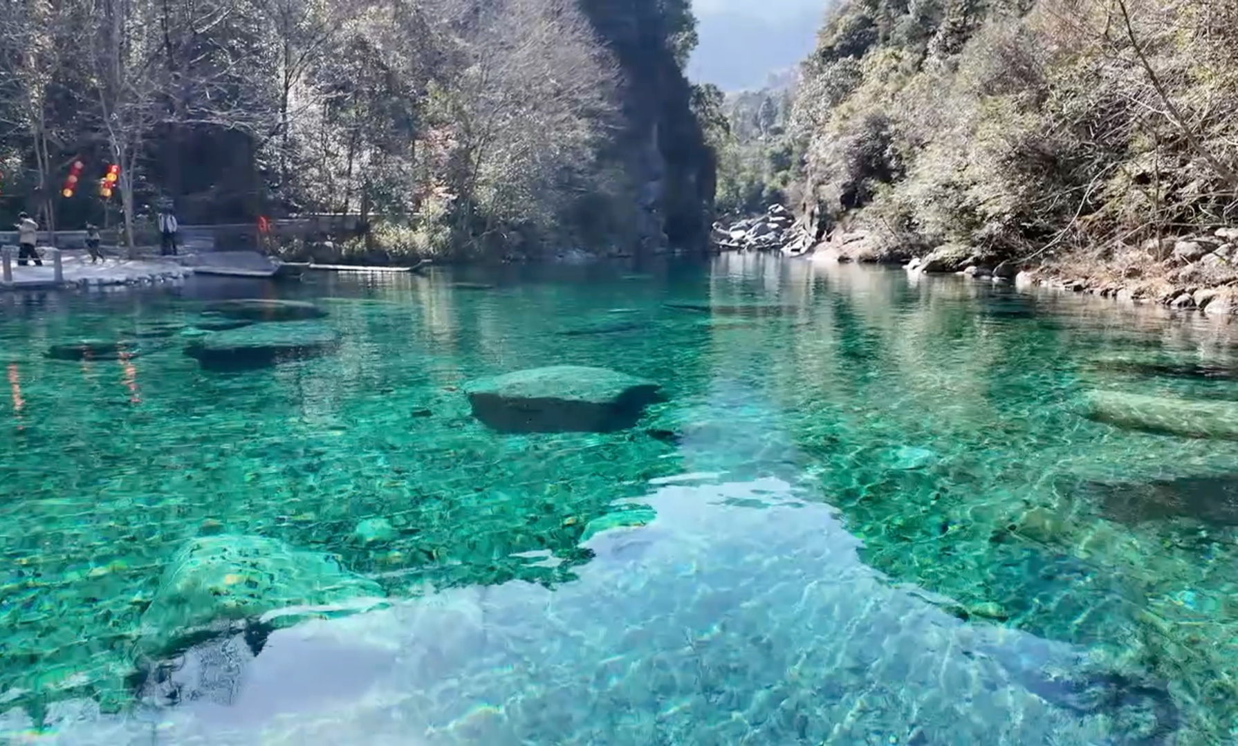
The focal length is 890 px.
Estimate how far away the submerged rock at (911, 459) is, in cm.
644.1
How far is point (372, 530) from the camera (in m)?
5.016
